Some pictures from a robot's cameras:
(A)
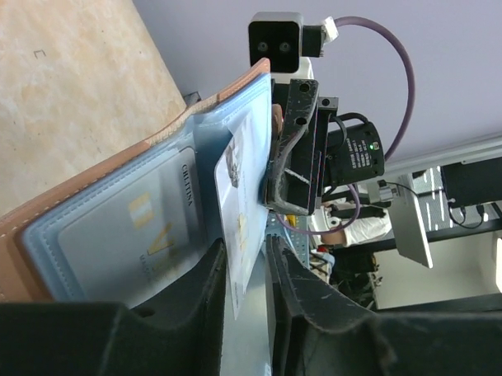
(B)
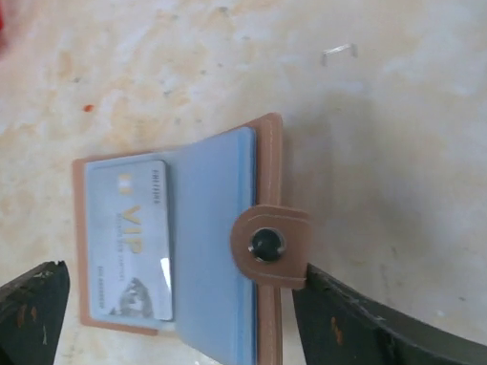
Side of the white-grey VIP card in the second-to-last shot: left.
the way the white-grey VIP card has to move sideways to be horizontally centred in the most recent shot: right.
